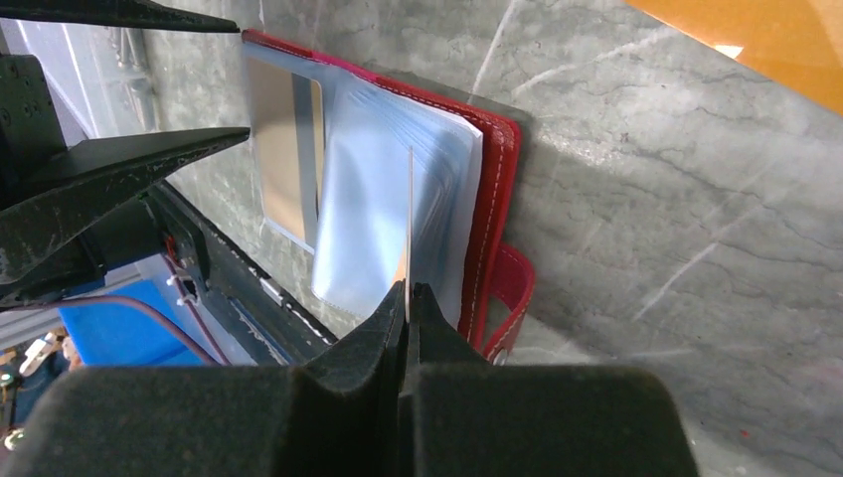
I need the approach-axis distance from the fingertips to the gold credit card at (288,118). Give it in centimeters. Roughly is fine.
8
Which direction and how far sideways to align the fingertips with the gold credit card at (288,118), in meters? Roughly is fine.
left: 0.06
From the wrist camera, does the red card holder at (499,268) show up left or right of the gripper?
right
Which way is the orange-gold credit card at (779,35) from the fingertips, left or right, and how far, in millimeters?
right: 70
